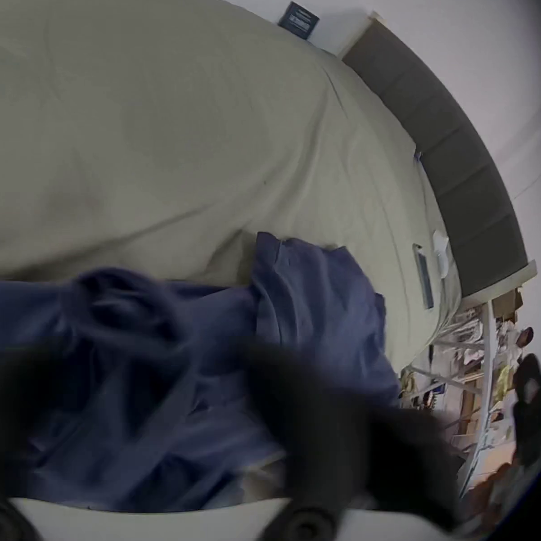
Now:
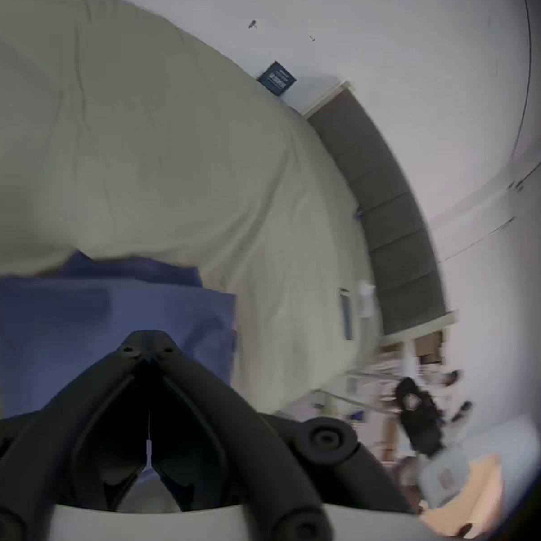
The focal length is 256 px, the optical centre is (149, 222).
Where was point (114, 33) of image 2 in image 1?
[87, 0]
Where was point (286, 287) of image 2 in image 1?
[351, 250]
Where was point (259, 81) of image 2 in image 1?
[280, 25]
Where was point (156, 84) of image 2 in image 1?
[140, 34]
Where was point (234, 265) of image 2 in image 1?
[271, 227]
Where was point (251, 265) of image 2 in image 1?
[298, 224]
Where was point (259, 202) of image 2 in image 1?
[299, 145]
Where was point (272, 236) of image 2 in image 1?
[324, 186]
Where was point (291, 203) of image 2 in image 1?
[342, 146]
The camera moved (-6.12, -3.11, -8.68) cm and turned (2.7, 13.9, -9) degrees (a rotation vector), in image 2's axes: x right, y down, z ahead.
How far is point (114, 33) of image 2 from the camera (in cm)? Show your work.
In image 1: (87, 0)
Lens distortion: too large to triangulate
Depth ≈ 41.7 cm
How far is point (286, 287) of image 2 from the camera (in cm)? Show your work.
In image 1: (351, 250)
Lens distortion: too large to triangulate
Depth ≈ 43.8 cm
